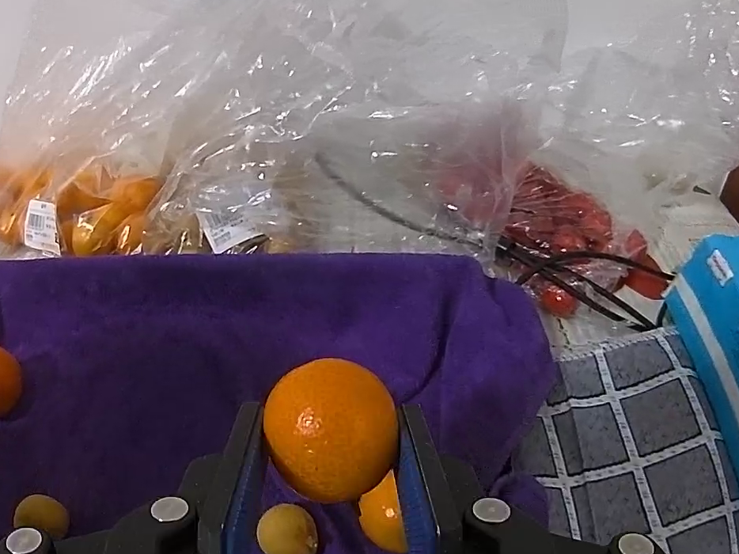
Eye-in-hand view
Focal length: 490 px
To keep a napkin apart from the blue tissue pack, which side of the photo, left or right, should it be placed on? left
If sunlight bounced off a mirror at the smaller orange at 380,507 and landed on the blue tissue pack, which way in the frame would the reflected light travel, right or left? right
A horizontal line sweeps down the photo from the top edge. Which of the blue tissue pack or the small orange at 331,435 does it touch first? the blue tissue pack
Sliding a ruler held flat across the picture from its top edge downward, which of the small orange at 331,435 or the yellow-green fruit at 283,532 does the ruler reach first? the small orange
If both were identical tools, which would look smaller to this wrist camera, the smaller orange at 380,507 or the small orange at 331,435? the smaller orange
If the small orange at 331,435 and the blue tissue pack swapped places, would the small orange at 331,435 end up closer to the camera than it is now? no
